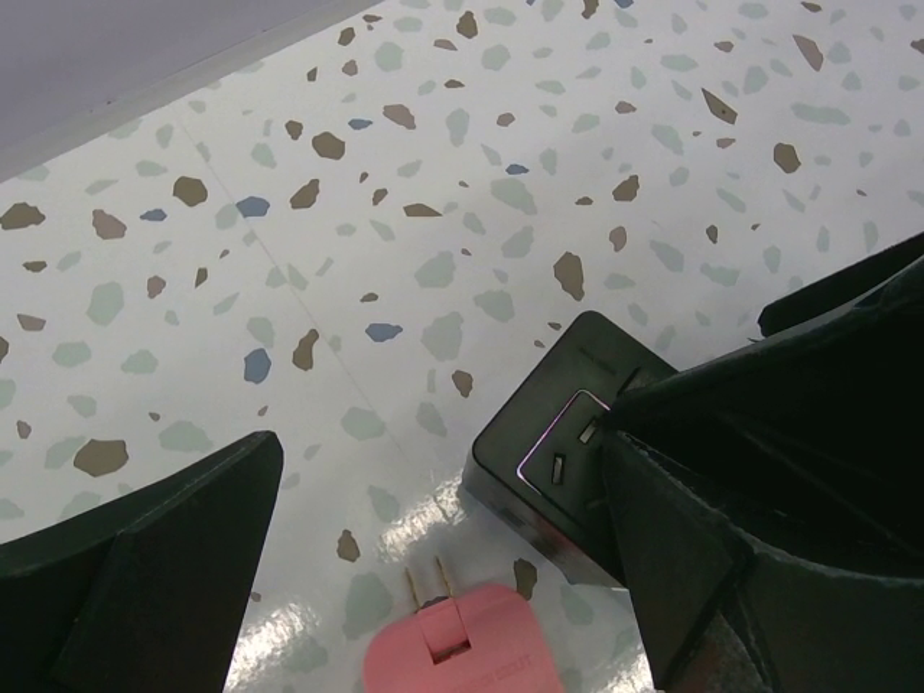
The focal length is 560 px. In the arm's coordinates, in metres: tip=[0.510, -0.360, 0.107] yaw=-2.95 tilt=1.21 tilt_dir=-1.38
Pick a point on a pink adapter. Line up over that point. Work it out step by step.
Pink adapter: at (472, 643)
Where the gripper would land: (445, 489)
Gap right in the picture ≈ 0.011 m
Gap up in the picture ≈ -0.056 m
Picture right, in the arm's axes = (cos(yaw), sin(yaw)) = (cos(-2.95), sin(-2.95)) = (-0.982, -0.190)
Picture up, in the arm's axes = (-sin(yaw), cos(yaw)) = (0.190, -0.982)
Move = gap right · picture right + gap up · picture up = 0.011 · (-0.982, -0.190) + (-0.056) · (0.190, -0.982) = (-0.021, 0.053) m
Target = tip + move = (0.510, -0.360) + (-0.021, 0.053) = (0.489, -0.307) m
Length of the move = √((-0.021)² + 0.053²) = 0.057 m
Lined up already (within 0.02 m)? 0.057 ≥ 0.02, so no
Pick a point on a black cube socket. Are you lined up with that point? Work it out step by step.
Black cube socket: at (534, 465)
Where the gripper would land: (445, 489)
Gap right in the picture ≈ 0.026 m
Gap up in the picture ≈ -0.005 m, ignoring height (the point only appears above the landing spot because of the viewpoint)
Picture right, in the arm's axes = (cos(yaw), sin(yaw)) = (cos(-2.95), sin(-2.95)) = (-0.982, -0.190)
Picture up, in the arm's axes = (-sin(yaw), cos(yaw)) = (0.190, -0.982)
Move = gap right · picture right + gap up · picture up = 0.026 · (-0.982, -0.190) + (-0.005) · (0.190, -0.982) = (-0.026, 0.000) m
Target = tip + move = (0.510, -0.360) + (-0.026, 0.000) = (0.484, -0.360) m
Length of the move = √((-0.026)² + 0.000²) = 0.026 m
Lined up (within 0.02 m)? 0.026 ≥ 0.02, so no
